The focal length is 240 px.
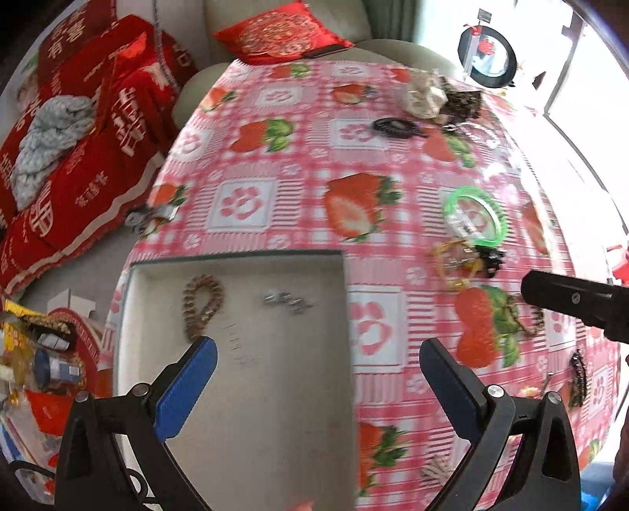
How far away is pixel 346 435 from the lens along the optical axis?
0.15 metres

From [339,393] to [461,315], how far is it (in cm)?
12.7

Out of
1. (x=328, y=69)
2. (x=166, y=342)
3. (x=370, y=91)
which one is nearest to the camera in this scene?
(x=166, y=342)

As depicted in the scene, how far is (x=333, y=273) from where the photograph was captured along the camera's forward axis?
201 mm

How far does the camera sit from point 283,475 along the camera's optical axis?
0.14 meters

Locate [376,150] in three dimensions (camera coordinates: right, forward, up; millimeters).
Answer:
(73, 267, 145)

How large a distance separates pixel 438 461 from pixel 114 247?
1326 mm

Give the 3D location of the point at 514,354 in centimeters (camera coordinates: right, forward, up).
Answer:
(19.4, 16.9, -8.5)

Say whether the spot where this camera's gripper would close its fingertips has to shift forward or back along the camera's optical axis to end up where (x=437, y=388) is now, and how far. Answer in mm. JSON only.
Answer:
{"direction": "back", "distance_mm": 46}

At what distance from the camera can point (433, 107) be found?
276 mm

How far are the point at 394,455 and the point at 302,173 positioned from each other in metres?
0.29

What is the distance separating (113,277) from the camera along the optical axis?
81.3 centimetres

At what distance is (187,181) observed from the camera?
27.5 cm

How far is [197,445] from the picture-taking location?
0.15m

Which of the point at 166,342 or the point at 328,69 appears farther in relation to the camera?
the point at 328,69

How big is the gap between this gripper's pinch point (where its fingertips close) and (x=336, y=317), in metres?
0.06

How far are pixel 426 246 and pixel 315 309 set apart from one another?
4.79 inches

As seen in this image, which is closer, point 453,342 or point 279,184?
point 453,342

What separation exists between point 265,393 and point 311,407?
37mm

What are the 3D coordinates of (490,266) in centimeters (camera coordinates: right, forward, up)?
(17.0, 19.5, 0.2)

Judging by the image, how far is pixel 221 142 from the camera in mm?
296

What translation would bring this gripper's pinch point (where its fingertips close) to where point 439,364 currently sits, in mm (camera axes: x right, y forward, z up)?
(50, -45, -4)

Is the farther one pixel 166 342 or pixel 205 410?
pixel 166 342

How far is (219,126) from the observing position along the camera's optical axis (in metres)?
0.32

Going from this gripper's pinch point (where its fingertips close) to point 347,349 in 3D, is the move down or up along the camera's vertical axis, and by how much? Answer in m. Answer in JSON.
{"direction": "down", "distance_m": 0.029}

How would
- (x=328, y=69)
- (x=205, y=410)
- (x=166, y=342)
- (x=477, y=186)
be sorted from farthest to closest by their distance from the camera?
(x=328, y=69) > (x=477, y=186) > (x=166, y=342) > (x=205, y=410)

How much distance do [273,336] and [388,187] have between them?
0.19 meters
